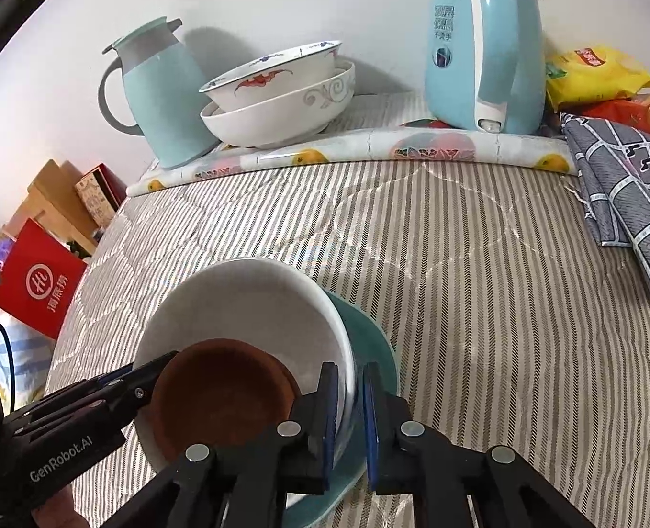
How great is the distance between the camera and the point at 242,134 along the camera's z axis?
0.29 m

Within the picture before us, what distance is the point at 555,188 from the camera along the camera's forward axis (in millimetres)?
213

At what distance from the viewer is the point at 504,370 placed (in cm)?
14.6

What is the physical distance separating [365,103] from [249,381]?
0.38 metres

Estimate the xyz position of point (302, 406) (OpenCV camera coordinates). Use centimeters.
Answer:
(-0.8, 4.5, 8.7)

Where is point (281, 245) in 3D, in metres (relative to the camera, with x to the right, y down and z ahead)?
(-0.038, -0.016, 0.252)

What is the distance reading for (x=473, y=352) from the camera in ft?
0.52

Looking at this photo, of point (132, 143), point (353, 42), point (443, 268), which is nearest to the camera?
point (443, 268)

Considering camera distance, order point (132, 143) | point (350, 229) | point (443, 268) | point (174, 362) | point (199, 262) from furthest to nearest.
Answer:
1. point (132, 143)
2. point (199, 262)
3. point (350, 229)
4. point (443, 268)
5. point (174, 362)

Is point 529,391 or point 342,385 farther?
point 529,391

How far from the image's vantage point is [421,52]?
32.4 centimetres

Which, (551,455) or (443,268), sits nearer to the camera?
(551,455)

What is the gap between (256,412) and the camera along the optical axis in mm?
120

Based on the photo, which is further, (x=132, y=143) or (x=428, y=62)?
(x=132, y=143)

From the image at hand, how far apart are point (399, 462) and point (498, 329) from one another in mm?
136

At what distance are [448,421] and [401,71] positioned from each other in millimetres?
436

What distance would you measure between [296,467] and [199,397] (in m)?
0.08

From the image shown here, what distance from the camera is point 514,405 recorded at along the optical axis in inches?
5.21

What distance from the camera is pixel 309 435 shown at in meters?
0.07

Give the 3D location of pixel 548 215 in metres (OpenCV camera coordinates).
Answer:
(0.190, -0.048, 0.199)

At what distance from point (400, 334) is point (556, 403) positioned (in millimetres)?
115

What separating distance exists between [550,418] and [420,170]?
23.5cm

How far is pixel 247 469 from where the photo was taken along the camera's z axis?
0.06 m
